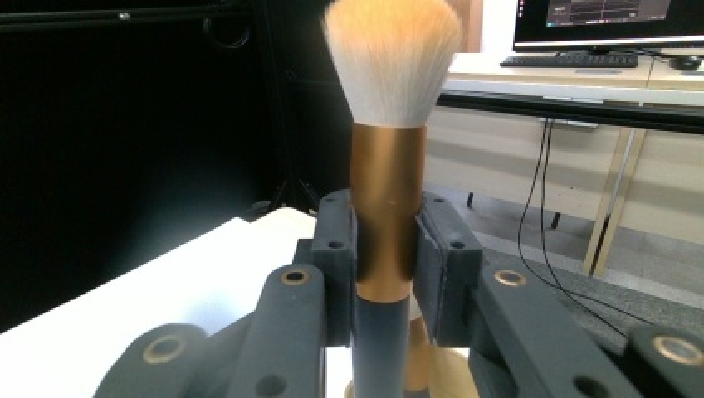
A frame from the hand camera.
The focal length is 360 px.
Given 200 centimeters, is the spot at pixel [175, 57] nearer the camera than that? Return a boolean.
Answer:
True
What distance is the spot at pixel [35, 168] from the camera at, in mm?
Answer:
Around 992 millimeters.
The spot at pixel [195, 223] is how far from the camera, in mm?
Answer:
The camera is 1419 millimeters from the spot at pixel [195, 223].
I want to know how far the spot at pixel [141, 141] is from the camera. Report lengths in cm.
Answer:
Estimated at 119.6 centimeters.
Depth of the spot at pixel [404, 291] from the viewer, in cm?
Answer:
Somewhere near 9.3 centimeters.
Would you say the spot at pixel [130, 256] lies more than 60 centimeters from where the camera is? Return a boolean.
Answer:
True
